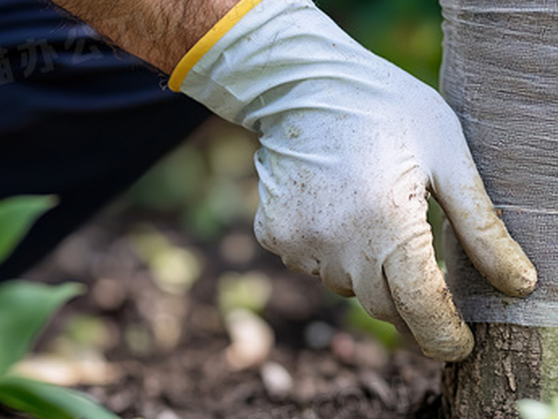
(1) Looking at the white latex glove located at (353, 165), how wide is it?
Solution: 121 mm
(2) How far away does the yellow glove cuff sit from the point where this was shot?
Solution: 823 mm
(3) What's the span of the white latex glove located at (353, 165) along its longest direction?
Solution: 218 mm
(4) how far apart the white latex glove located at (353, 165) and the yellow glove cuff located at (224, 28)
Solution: 110 mm
